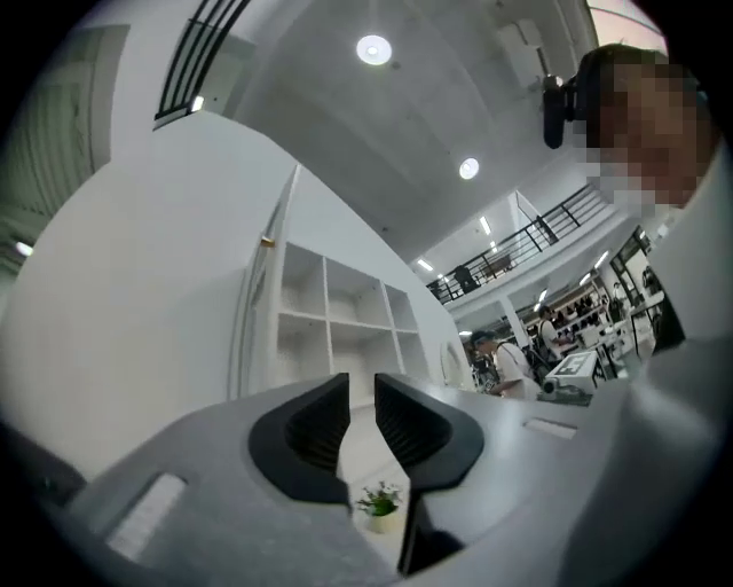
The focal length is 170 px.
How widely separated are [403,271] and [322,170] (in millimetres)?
3896

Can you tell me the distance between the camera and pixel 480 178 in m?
4.119

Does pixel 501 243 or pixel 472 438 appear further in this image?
pixel 501 243

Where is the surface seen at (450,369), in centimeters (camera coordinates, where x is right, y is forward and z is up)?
(97.3, 176.8, -90.3)

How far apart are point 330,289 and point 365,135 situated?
179.21 inches

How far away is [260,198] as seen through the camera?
998mm

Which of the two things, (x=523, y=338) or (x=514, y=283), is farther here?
(x=514, y=283)

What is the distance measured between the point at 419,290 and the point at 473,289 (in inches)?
128.85

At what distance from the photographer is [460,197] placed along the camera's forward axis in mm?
4687

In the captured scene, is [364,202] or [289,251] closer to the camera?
[289,251]

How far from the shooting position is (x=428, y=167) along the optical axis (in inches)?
162.24

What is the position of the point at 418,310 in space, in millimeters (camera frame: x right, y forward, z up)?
(606, 1928, -219)

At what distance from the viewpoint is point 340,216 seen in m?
1.691

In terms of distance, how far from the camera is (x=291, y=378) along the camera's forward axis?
2.142ft

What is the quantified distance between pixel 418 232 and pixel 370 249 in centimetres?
469.6

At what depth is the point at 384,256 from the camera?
196.7cm

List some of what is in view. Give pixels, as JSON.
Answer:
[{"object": "small green potted plant", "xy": [377, 502]}]

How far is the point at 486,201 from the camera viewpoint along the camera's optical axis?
464.0 centimetres
